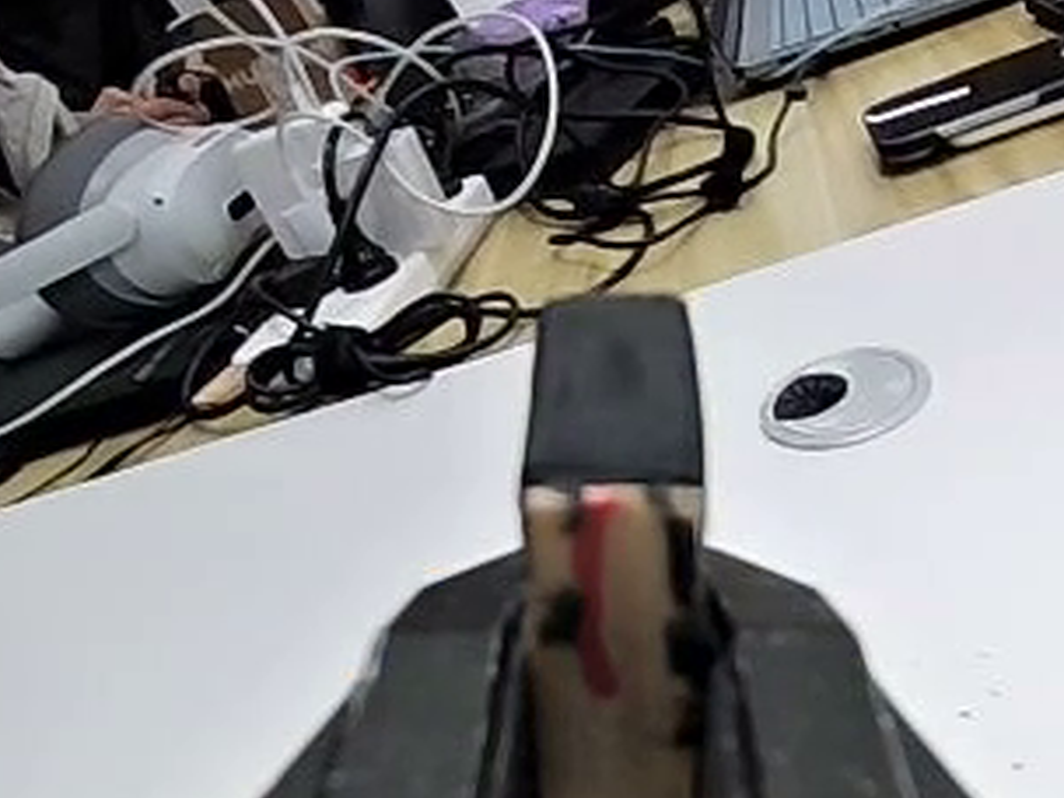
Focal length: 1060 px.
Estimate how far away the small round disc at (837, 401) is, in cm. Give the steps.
Real span ≈ 5.7 cm
Edges: (763, 426), (925, 372)
Apparent span = √((925 − 763)² + (426 − 372)²) = 171 px
Depth = focal length × real span ÷ apparent span = 1060 × 5.7 ÷ 171 = 35.3 cm
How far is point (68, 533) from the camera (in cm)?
51.3
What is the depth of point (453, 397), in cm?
48.1
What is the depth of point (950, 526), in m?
0.293
